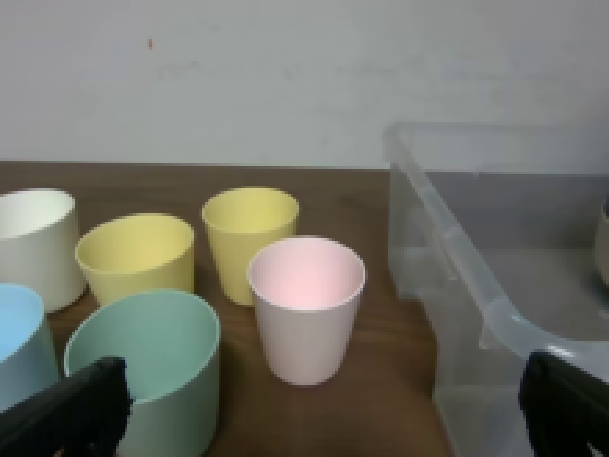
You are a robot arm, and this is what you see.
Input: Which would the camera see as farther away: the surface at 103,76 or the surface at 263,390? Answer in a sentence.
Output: Given the surface at 103,76 and the surface at 263,390, the farther one from the lens is the surface at 103,76.
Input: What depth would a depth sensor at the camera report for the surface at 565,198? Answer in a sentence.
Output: The surface at 565,198 sits 0.393 m from the camera.
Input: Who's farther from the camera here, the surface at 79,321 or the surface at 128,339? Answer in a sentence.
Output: Between the surface at 79,321 and the surface at 128,339, the one lying at greater depth is the surface at 79,321.
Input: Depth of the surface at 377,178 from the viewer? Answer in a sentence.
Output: In this image, the depth of the surface at 377,178 is roughly 0.579 m.
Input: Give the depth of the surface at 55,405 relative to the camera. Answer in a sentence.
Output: From the viewpoint of this photo, the surface at 55,405 is 0.072 m away.
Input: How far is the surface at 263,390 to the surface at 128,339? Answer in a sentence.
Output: Taking depth into account, the surface at 263,390 and the surface at 128,339 are 0.095 m apart.
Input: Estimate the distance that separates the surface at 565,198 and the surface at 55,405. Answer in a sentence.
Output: In the real scene, the surface at 565,198 and the surface at 55,405 are separated by 0.442 m, point to point.
